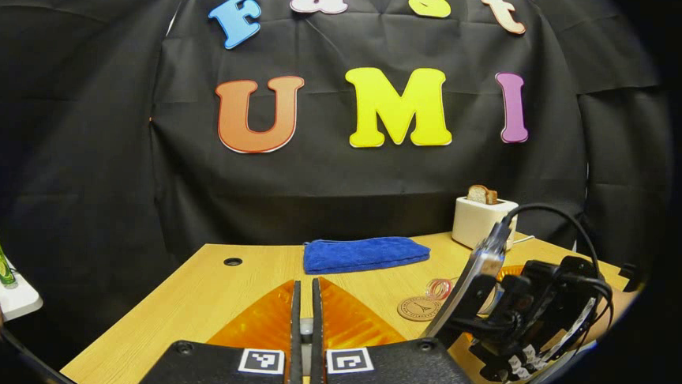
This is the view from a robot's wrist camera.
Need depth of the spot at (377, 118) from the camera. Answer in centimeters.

about 74.0 cm

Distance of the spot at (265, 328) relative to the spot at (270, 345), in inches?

about 0.6 in

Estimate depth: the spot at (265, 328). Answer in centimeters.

about 9.3 cm

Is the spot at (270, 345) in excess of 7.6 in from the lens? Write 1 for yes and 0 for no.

0

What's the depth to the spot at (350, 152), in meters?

about 0.742 m

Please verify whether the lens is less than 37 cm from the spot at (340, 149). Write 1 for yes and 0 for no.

0

